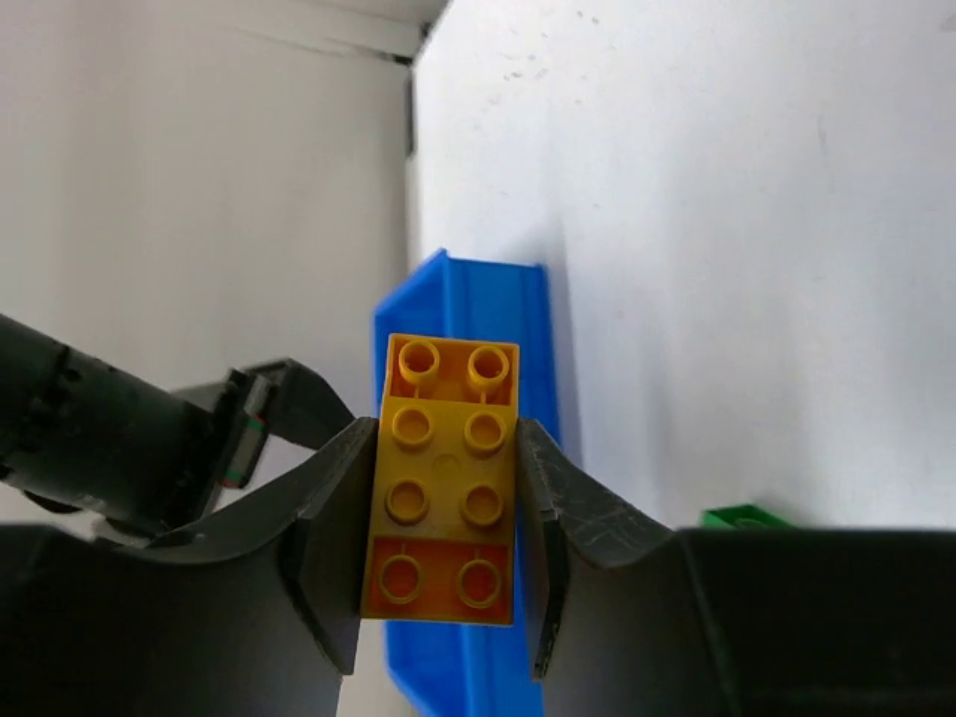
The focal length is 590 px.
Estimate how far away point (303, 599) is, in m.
0.079
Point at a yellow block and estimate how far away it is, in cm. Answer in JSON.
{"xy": [444, 478], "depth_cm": 12.8}
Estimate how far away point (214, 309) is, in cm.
66.7
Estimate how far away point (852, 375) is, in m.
0.238
